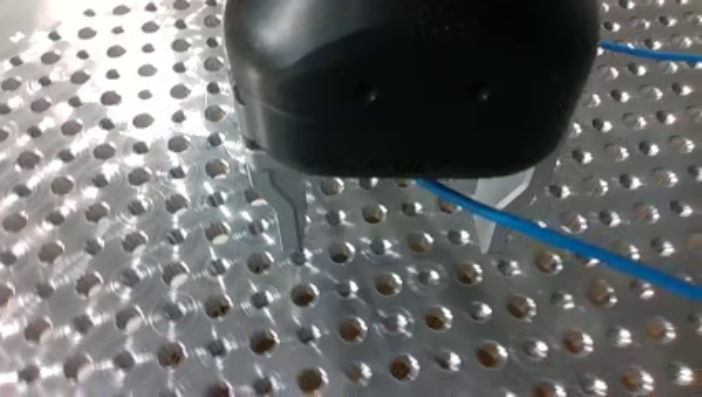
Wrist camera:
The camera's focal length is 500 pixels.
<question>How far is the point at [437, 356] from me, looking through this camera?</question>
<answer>6.3 inches</answer>
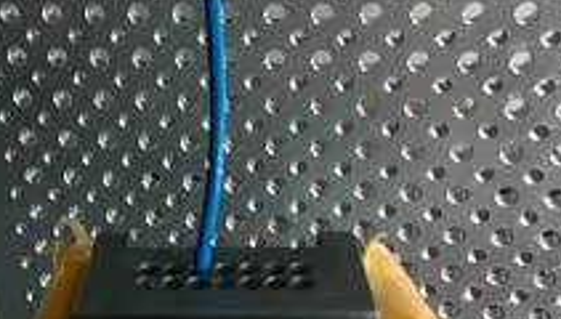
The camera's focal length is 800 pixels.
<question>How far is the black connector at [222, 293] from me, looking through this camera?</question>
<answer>4.5 inches</answer>
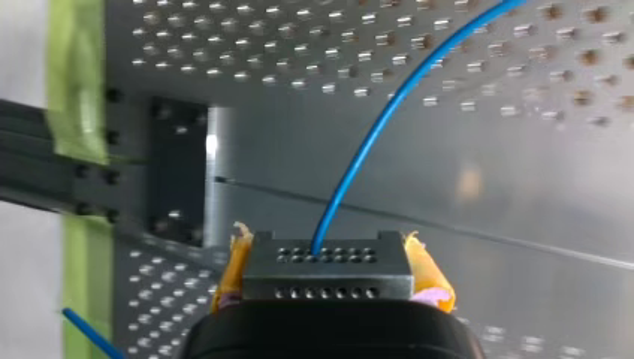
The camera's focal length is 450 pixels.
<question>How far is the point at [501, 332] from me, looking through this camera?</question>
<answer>10.1 inches</answer>
